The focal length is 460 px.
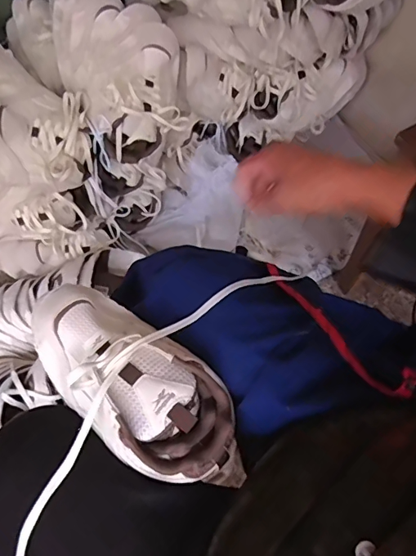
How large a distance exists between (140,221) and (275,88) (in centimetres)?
37.6

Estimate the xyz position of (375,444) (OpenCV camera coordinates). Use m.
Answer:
(0.117, 0.116, 0.320)

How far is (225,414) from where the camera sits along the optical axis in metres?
0.43

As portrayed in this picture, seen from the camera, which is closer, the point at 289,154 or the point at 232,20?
the point at 289,154

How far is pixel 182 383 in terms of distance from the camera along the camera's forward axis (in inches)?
16.40

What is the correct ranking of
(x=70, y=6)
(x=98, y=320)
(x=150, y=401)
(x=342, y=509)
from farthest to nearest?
(x=70, y=6) > (x=98, y=320) > (x=150, y=401) > (x=342, y=509)

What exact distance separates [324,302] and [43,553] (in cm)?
34.6

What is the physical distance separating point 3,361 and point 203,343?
20.41 inches

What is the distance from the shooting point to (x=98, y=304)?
48.1 centimetres

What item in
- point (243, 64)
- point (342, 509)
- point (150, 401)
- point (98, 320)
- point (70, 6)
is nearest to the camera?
point (342, 509)

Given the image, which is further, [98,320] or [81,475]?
[98,320]

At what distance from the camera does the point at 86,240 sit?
0.91 meters

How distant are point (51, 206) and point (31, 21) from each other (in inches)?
12.65

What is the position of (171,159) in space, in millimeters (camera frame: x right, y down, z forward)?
(-79, -256, 1000)

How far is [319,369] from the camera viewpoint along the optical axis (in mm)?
414

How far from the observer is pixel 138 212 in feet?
3.16

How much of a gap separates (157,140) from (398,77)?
53.0 cm

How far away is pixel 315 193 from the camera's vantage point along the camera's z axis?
0.39 m

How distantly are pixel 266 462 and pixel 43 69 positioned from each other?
746mm

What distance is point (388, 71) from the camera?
961mm

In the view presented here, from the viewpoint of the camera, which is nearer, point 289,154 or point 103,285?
point 289,154

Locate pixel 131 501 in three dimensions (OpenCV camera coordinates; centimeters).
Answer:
(-6.4, 18.6, 38.2)

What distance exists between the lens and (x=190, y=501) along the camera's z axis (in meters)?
0.41
